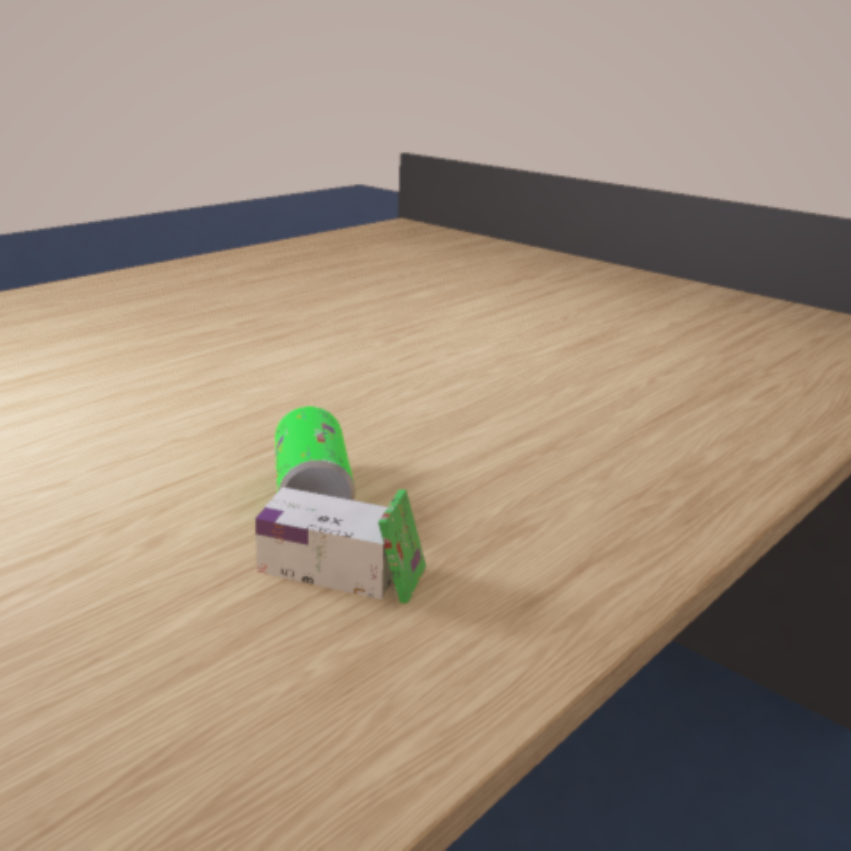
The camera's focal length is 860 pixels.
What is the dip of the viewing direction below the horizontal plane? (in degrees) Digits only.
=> 25
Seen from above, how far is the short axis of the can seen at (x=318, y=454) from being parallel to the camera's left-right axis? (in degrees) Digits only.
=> 12
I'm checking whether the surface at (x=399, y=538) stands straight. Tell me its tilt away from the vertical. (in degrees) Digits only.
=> 16
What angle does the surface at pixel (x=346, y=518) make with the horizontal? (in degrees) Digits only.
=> 0
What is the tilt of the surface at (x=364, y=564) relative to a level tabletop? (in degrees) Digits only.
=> 90
